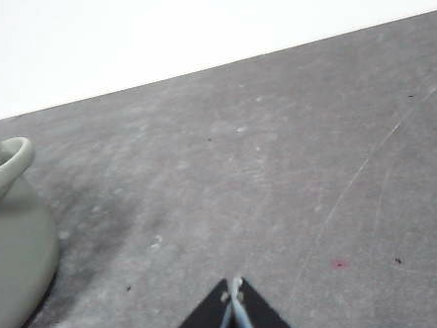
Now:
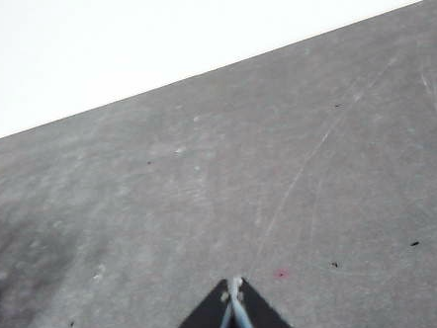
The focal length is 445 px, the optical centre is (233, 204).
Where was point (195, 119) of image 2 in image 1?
[258, 99]
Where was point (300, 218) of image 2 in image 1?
[362, 210]
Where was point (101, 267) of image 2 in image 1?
[158, 237]
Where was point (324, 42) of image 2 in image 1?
[400, 29]
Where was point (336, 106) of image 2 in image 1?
[409, 96]
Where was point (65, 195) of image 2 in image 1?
[127, 164]
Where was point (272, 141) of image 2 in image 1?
[337, 128]
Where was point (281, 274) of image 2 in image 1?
[339, 264]
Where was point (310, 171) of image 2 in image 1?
[377, 162]
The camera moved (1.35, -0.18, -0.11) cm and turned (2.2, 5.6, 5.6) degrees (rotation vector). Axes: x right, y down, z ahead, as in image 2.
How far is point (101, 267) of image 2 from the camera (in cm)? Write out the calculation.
In image 1: (158, 237)
Lens distortion: small
Corrected for the turn = (158, 237) rotated by (-2.2, -5.6, -5.6) degrees = (117, 265)
Parallax in x = 117 - 101 = 16 px
Pixels from centre = 117 - 233 = -116 px
Depth = (focal length * move right - pixels from centre * move ahead) / parallax = (445 * 1.35 - (-116) * (-0.11)) / 16 = (600.75 - 12.76) / 16 = 587.99 / 16 = 36.7 cm
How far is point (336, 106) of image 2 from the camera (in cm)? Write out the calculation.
In image 1: (409, 96)
Lens distortion: small
Corrected for the turn = (409, 96) rotated by (-2.2, -5.6, -5.6) degrees = (349, 103)
Parallax in x = 349 - 336 = 13 px
Pixels from centre = 349 - 233 = 116 px
Depth = (focal length * move right - pixels from centre * move ahead) / parallax = (445 * 1.35 - 116 * (-0.11)) / 13 = (600.75 - (-12.76)) / 13 = 613.51 / 13 = 47.2 cm
